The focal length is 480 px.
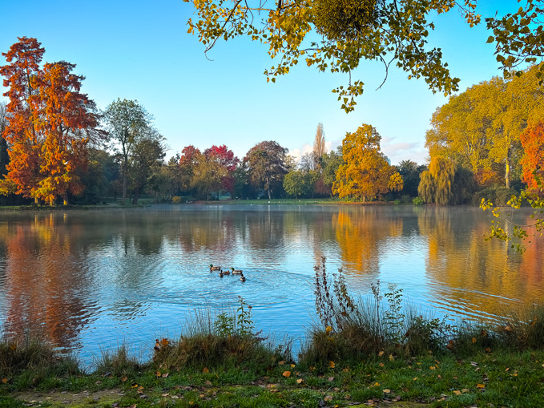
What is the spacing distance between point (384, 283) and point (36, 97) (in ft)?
137

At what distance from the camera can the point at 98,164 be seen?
179ft

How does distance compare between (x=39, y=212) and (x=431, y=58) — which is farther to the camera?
(x=39, y=212)

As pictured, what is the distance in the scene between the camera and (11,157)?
43.4m

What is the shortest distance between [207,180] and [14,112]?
95.5 ft

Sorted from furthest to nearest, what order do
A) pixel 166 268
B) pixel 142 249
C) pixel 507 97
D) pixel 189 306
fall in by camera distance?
1. pixel 507 97
2. pixel 142 249
3. pixel 166 268
4. pixel 189 306

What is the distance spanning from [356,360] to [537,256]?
12.8 meters

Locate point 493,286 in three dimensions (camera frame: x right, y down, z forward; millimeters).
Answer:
(5204, 1947, 11710)

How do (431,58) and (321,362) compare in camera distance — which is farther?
(321,362)

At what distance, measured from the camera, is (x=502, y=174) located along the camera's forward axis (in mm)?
61287

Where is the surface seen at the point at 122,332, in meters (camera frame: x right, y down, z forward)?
(-2.56, 2.20, 8.10)

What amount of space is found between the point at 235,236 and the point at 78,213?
24480 mm

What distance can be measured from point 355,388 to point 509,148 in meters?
55.5

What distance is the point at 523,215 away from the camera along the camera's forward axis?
123 ft

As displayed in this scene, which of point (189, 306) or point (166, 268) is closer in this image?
point (189, 306)

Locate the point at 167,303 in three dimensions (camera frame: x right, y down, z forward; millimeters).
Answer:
(-2236, 2127, 10161)

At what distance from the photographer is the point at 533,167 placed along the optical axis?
45.3m

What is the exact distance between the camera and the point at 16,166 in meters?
43.0

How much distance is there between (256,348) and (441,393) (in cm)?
245

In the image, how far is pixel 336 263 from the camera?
1503 cm

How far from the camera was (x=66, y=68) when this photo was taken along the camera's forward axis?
46.5 m

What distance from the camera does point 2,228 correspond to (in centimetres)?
2628

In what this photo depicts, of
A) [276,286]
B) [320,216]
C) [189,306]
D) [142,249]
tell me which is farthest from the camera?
[320,216]
